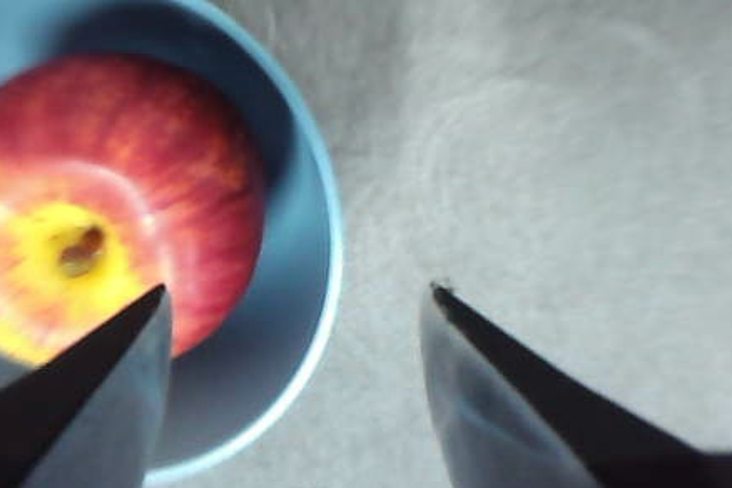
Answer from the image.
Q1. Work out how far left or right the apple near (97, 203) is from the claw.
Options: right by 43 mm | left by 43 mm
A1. left by 43 mm

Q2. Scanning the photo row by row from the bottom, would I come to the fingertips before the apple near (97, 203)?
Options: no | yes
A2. yes

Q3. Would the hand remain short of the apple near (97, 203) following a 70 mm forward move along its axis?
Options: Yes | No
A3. No

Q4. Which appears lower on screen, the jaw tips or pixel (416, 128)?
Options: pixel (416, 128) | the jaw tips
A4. the jaw tips

